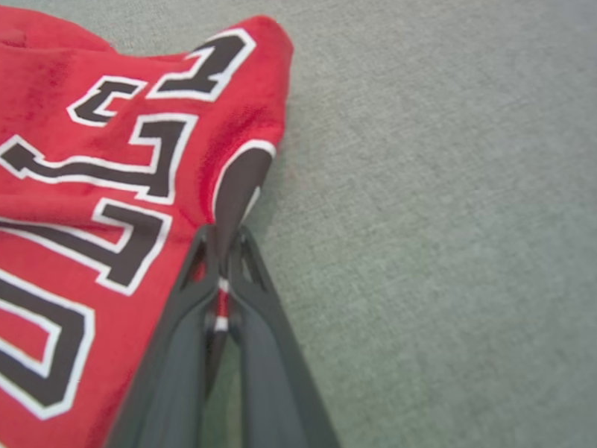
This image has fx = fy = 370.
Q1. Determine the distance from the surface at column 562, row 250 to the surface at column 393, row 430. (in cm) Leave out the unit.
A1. 7.5

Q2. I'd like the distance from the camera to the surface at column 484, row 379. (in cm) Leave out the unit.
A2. 10.5

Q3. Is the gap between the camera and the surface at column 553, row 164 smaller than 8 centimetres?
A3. No.

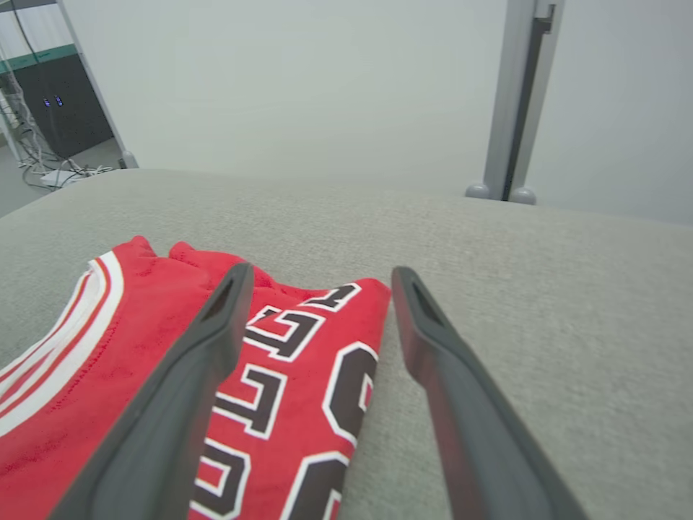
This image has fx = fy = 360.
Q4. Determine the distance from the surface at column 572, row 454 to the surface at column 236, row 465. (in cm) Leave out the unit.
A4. 14.0

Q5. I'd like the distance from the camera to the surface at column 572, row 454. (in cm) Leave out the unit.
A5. 15.4

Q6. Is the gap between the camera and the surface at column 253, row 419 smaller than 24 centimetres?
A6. Yes.

